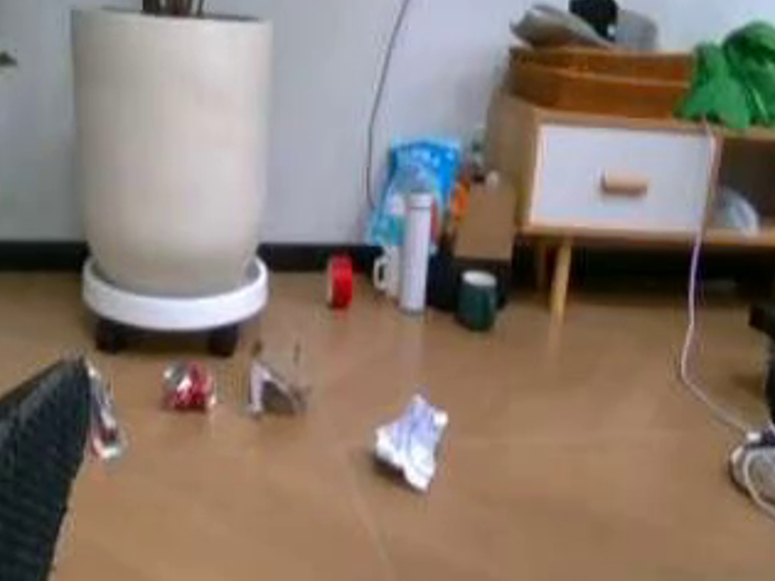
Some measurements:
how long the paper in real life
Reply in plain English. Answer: 0.13 m end to end.
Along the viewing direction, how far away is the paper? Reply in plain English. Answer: Somewhere near 1.30 m.
